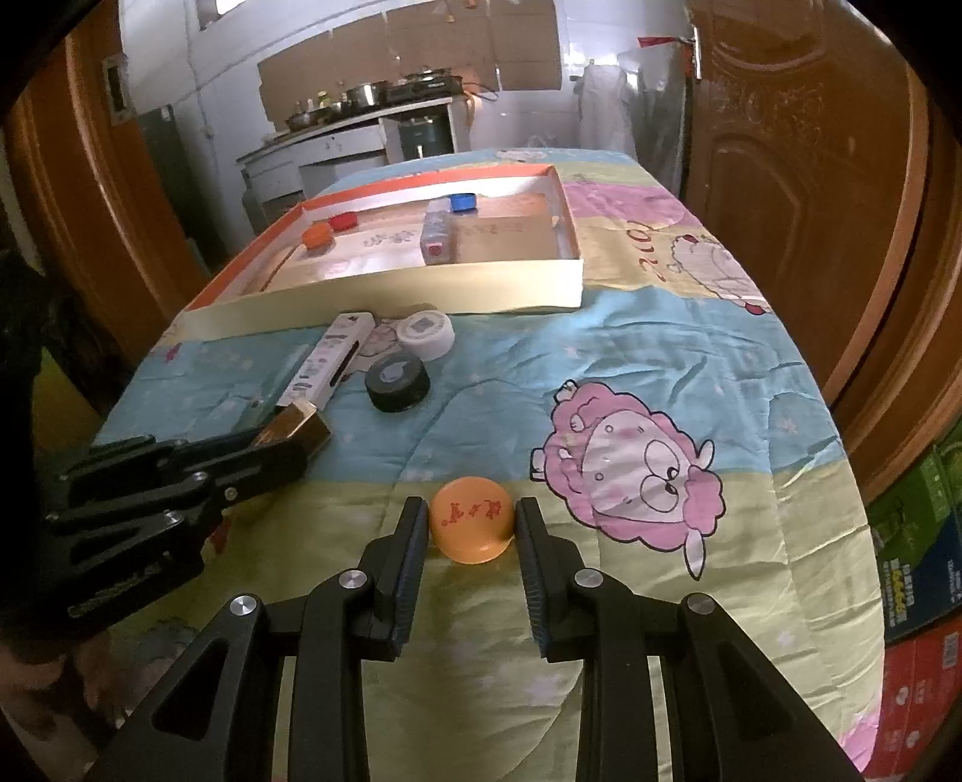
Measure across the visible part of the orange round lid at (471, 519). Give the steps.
Actual size ~ 3.0 cm
Endpoints: (471, 476), (471, 563)
Apparent size = 563 - 476 = 87 px
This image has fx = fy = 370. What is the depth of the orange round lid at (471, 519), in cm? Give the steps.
Distance = focal length * actual size / apparent size = 370 * 3.0 / 87 = 12.8 cm
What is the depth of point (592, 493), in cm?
13.1
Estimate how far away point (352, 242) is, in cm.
29.9
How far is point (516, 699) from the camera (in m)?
0.088
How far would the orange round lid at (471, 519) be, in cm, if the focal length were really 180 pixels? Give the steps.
Distance = focal length * actual size / apparent size = 180 * 3.0 / 87 = 6.2 cm
